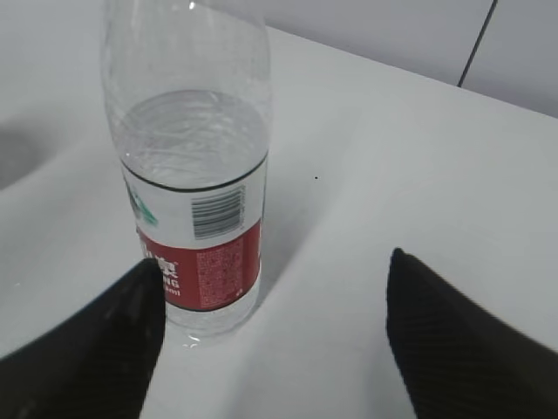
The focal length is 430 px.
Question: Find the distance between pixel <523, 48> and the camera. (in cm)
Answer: approximately 43.4 cm

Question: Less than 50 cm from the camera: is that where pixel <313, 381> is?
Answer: yes

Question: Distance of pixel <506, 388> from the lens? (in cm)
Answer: approximately 6.4 cm

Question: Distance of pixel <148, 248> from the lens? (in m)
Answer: approximately 0.180 m

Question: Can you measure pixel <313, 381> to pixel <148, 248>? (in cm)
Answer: approximately 10.8 cm

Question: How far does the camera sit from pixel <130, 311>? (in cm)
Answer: approximately 9.3 cm

